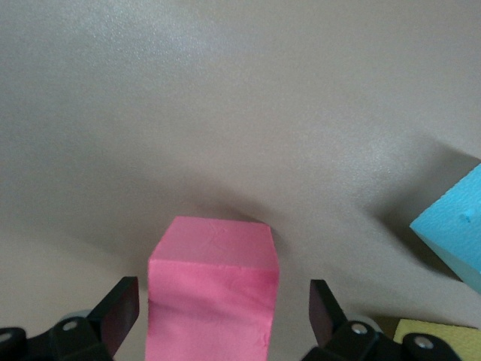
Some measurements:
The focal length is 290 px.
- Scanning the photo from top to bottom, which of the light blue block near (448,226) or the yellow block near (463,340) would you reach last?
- The yellow block.
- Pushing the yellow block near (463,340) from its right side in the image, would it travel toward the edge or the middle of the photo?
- The middle.
